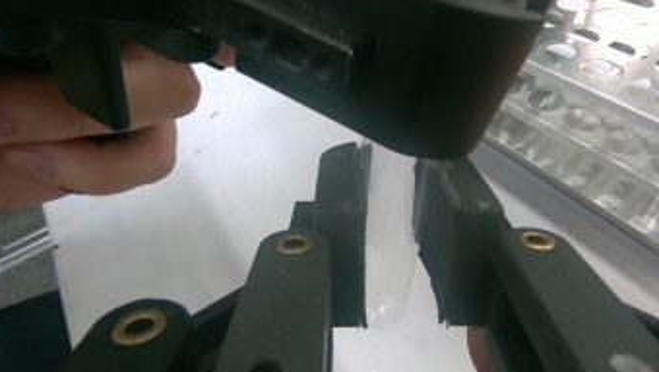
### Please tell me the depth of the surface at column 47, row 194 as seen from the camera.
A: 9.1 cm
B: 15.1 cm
B

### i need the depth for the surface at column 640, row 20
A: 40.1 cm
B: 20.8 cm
B

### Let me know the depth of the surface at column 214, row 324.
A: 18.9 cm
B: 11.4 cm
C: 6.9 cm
C

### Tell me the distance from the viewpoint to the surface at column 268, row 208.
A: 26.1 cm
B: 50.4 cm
A

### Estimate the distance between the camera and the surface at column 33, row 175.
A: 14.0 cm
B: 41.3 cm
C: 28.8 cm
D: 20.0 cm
A

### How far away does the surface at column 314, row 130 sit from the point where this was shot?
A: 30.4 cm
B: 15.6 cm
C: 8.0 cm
A

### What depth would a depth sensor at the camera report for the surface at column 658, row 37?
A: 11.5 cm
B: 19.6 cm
B

